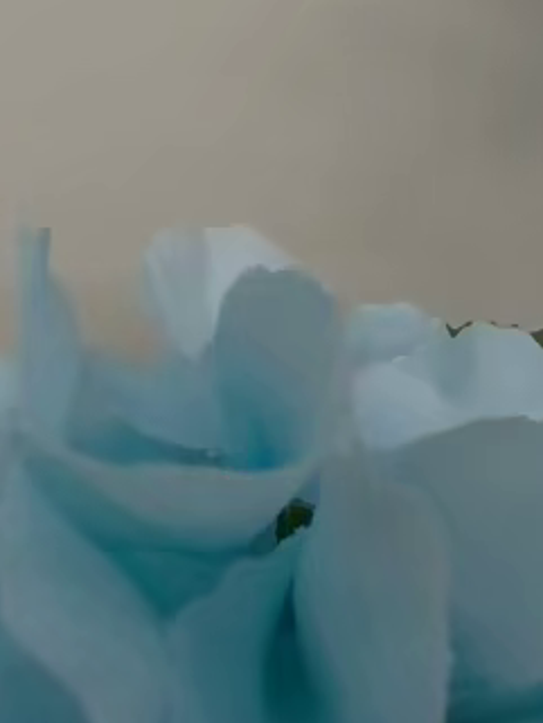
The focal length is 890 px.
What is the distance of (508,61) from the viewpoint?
16.6 cm

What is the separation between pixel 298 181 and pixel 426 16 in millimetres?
40

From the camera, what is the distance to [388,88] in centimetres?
16.6

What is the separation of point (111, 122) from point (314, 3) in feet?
0.146

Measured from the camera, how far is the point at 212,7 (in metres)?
0.160

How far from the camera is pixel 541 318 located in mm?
179

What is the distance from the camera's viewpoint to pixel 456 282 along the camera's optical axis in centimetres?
17.6

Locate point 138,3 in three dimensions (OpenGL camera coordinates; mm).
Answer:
(-25, 67, -159)

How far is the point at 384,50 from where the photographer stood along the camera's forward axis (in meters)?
0.164

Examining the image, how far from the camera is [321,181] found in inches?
6.67

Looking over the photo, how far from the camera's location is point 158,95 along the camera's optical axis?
164mm

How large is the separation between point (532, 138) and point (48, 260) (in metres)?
0.098

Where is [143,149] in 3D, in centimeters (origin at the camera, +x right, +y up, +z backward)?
(-2.5, 4.1, -16.6)

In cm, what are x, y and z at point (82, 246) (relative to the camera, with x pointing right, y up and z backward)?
(-3.6, 2.2, -17.0)

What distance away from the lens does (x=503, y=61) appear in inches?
6.53
